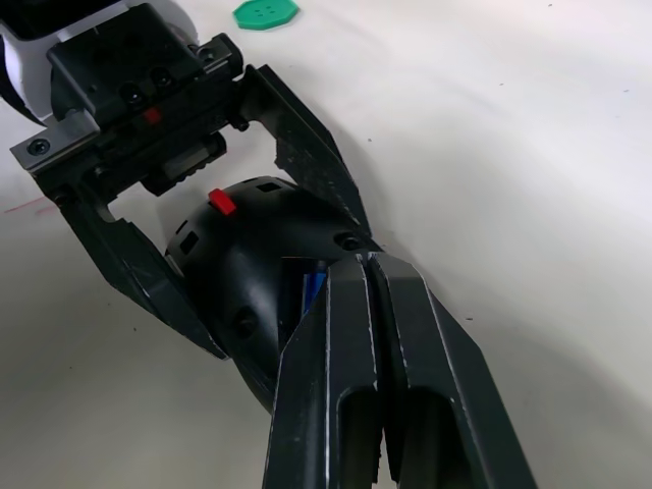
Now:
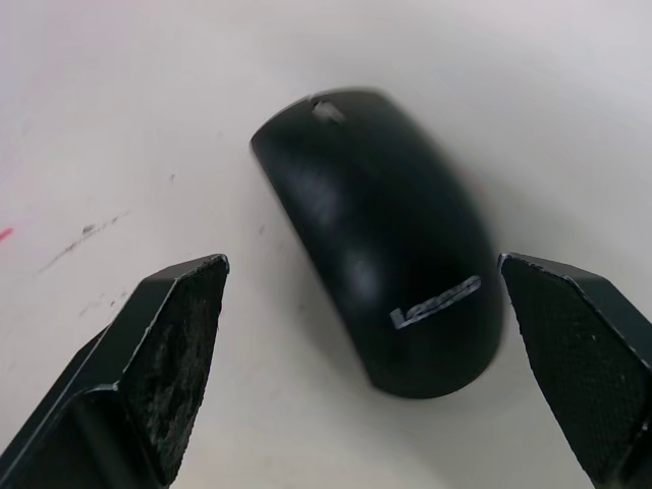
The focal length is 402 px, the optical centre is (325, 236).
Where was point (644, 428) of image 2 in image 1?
on the gripper
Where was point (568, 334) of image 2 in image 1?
on the gripper
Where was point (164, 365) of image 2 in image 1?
on the gripper
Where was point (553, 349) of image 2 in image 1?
on the gripper
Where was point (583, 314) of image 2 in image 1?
on the gripper
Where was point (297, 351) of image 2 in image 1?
out of view
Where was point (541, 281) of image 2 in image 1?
on the gripper
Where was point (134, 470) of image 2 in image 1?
on the gripper
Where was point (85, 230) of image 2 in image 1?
out of view
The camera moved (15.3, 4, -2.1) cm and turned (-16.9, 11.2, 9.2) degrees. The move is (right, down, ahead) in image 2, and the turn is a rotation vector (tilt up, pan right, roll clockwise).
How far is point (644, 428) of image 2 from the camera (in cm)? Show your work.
Match in image 1: it moves with the camera, so can't triangulate
Estimated depth: about 5.7 cm
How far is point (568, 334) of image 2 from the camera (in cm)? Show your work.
Match in image 1: it moves with the camera, so can't triangulate
Estimated depth: about 7.1 cm
